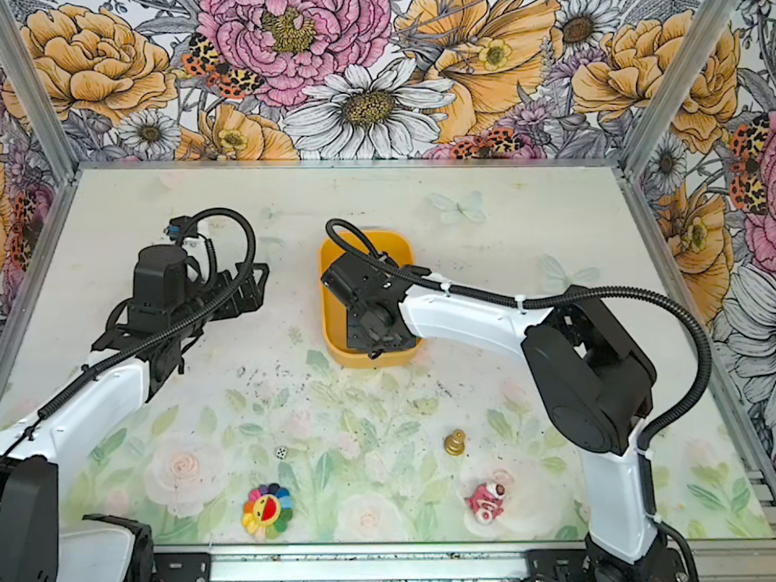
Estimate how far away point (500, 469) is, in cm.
85.4
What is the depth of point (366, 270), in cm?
78.1
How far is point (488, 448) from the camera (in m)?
0.871
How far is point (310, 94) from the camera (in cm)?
114.8
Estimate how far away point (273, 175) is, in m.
1.231
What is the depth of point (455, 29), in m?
1.048
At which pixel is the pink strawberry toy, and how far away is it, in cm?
(487, 503), 77.6 cm
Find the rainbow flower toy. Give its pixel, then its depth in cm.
(268, 508), 80.0 cm
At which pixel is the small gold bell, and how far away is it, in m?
(454, 444), 0.850 m
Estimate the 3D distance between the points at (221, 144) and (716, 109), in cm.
92.0
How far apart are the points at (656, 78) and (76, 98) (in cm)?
110.8
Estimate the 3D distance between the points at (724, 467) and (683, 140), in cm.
57.8
